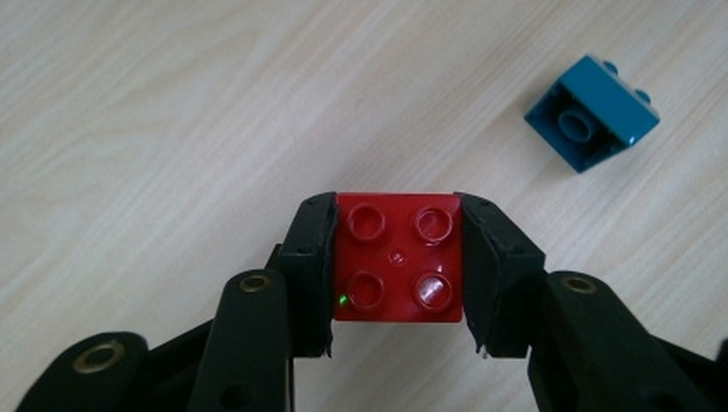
Q1. is the blue brick at x=593, y=115 thinner than 0.69 inches across
Return a boolean.
A1. false

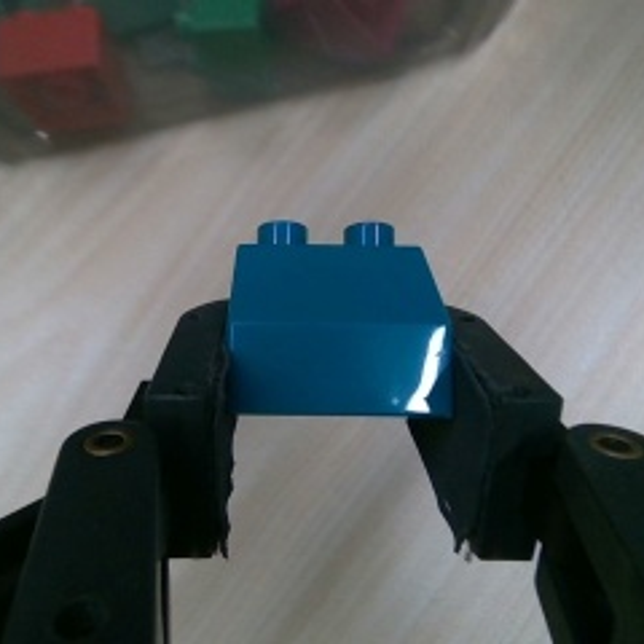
Q2. is the glossy blue two-stud plastic brick at x=342, y=342 thinner than 3 inches across
Return a boolean.
A2. true

